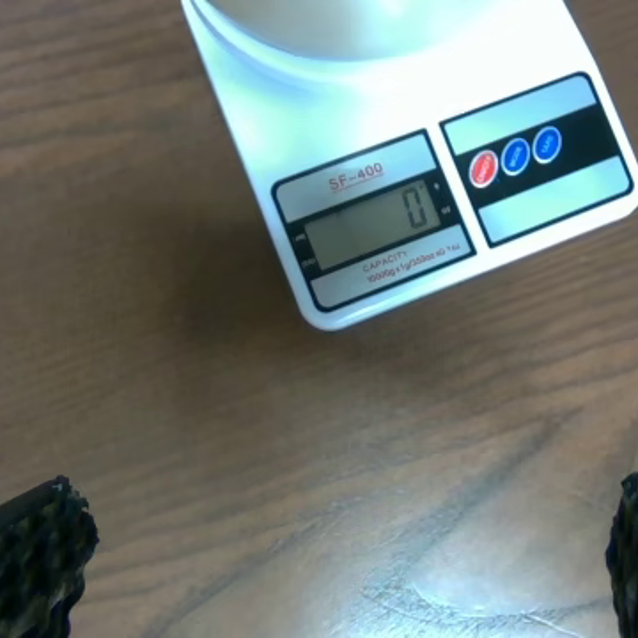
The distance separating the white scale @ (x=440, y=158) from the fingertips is 17.2 cm.
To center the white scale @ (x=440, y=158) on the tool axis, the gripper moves 3.4 cm right and 2.9 cm up.
